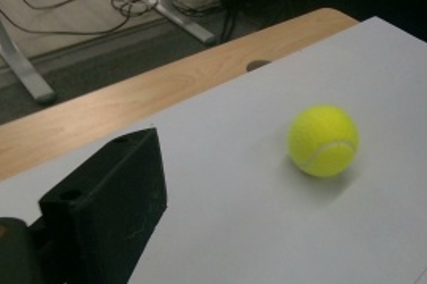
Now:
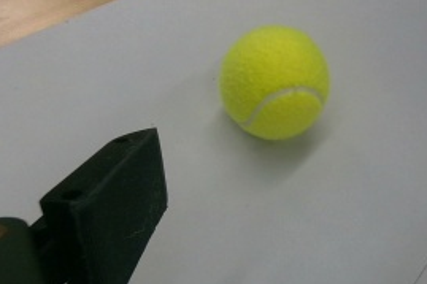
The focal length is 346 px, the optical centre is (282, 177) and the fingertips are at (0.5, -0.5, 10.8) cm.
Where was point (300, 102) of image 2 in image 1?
[341, 151]
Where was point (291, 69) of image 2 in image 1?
[336, 129]
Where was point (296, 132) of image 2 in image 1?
[336, 171]
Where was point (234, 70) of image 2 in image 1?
[299, 131]
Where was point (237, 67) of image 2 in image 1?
[301, 129]
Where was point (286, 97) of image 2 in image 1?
[333, 147]
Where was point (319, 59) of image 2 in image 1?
[353, 124]
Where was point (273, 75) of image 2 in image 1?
[325, 134]
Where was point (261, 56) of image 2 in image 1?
[316, 122]
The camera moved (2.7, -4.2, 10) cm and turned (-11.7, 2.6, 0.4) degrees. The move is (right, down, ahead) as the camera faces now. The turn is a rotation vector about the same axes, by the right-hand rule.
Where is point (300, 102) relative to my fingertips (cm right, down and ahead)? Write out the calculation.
In image 1: (341, 151)
Lens distortion: small
Without the rotation = (341, 151) rotated by (11.7, -2.6, -0.4) degrees = (326, 78)
Shift in x = 326 - 300 = 26 px
Pixels from centre = 326 - 282 = 44 px
Depth = (focal length * move right - pixels from centre * move ahead) / shift = (346 * 2.7 - 44 * 10) / 26 = (934.2 - 440) / 26 = 494.2 / 26 = 19.0 cm
Right of the camera = (x - centre x) * depth / focal length = (300 - 282) * 19.0 / 346 = 1.0 cm
Down from the camera = (y - centre y) * depth / focal length = (102 - 177) * 19.0 / 346 = -4.1 cm
Offset = (right, down, depth) - fingertips = (1.0, -4.1, 19.0) - (0.5, -0.5, 10.8) = (0.5, -3.6, 8.2) cm
Between the fingers? no
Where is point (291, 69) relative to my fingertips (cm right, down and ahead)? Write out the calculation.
In image 1: (336, 129)
Lens distortion: small
Without the rotation = (336, 129) rotated by (11.7, -2.6, -0.4) degrees = (322, 54)
Shift in x = 322 - 291 = 31 px
Pixels from centre = 322 - 282 = 40 px
Depth = (focal length * move right - pixels from centre * move ahead) / shift = (346 * 2.7 - 40 * 10) / 31 = (934.2 - 400) / 31 = 534.2 / 31 = 17.2 cm
Right of the camera = (x - centre x) * depth / focal length = (291 - 282) * 17.2 / 346 = 0.4 cm
Down from the camera = (y - centre y) * depth / focal length = (69 - 177) * 17.2 / 346 = -5.4 cm
Offset = (right, down, depth) - fingertips = (0.4, -5.4, 17.2) - (0.5, -0.5, 10.8) = (-0.1, -4.9, 6.4) cm
Between the fingers? no
